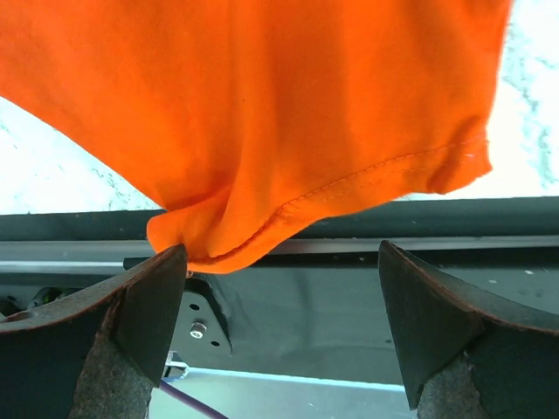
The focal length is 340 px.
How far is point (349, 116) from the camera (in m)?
0.117
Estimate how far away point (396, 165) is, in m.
0.126
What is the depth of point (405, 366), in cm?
11.8
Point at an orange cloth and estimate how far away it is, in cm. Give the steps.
Position in the image: (263, 118)
Endpoints: (69, 136), (485, 136)
Size in the image = 485 - 69 = 416 px
True size ≈ 16.0 cm
Depth = focal length * true size / size in the image = 340 * 16.0 / 416 = 13.1 cm
